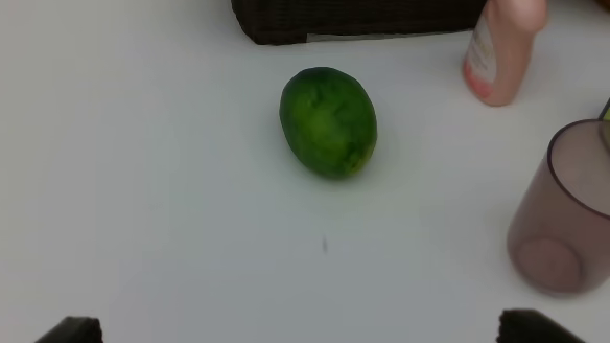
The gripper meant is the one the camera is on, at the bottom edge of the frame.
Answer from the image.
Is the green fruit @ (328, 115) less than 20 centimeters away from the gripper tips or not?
no
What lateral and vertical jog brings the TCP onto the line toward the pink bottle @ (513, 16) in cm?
15.4 centimeters to the right, 0.8 centimeters up
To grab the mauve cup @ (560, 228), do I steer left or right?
right
